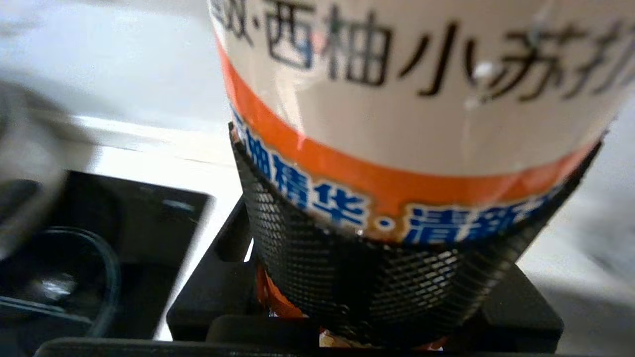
Operator: Estimate the distance between the camera and point x=181, y=277. Give it in cm. Round it.
Robot: 39 cm
Operator: For point x=595, y=223 and point x=41, y=313, which is farther from the camera?
Robot: Point x=595, y=223
Operator: Estimate the camera's range to point x=3, y=293. Give it in cm. Round it.
Robot: 36 cm
Operator: I want to know how far point x=74, y=248 is from the camera. Give it in cm. Round it.
Robot: 39 cm
Operator: From the camera, how far is point x=140, y=221? Give it in cm. Round it.
Robot: 42 cm
